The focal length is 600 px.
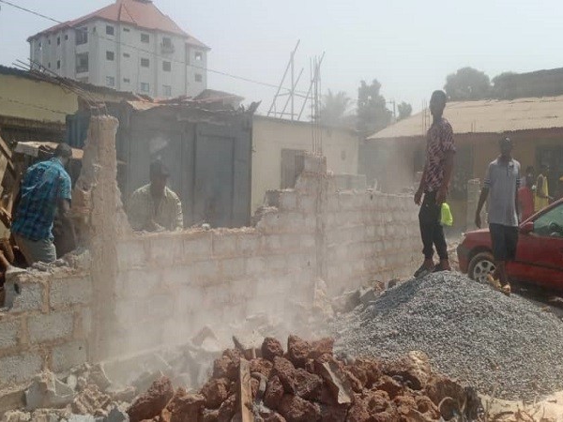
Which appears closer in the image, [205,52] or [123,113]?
[123,113]

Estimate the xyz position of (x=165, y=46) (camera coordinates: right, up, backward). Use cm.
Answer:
(-1011, 1436, -5255)

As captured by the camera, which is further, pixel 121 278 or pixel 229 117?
pixel 229 117

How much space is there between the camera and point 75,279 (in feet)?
14.6

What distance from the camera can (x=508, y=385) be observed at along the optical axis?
5.16 meters

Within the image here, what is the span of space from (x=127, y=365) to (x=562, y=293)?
595 centimetres

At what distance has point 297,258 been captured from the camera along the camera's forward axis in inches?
276

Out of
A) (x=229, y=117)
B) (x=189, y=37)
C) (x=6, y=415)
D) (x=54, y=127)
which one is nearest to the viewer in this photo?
(x=6, y=415)

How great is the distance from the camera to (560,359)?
5.67 meters

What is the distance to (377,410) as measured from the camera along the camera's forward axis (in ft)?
13.4

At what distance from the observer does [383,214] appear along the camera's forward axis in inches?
356

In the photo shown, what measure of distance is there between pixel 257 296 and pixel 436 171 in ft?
8.06

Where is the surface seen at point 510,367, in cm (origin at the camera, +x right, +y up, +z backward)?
(204, -139, -540)

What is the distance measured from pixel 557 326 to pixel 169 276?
158 inches

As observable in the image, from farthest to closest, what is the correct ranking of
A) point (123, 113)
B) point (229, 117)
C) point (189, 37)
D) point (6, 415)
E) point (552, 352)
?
point (189, 37)
point (229, 117)
point (123, 113)
point (552, 352)
point (6, 415)

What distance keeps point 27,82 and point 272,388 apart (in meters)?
11.1

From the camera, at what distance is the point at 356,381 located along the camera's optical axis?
4.29 metres

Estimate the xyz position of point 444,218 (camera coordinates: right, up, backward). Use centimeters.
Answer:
(292, -14, -1090)

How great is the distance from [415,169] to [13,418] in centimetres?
1760

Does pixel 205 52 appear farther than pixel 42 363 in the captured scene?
Yes

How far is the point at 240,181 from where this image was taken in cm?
1167

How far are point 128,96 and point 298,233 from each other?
8126 mm

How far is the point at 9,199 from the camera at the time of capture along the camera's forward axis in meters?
7.83
